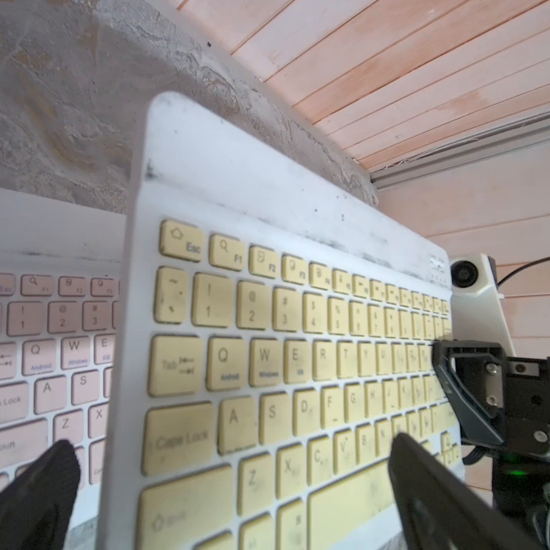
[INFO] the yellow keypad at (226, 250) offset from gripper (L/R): 0.2 cm left
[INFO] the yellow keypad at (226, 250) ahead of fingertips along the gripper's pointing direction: 2.9 cm
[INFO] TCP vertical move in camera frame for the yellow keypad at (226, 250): up
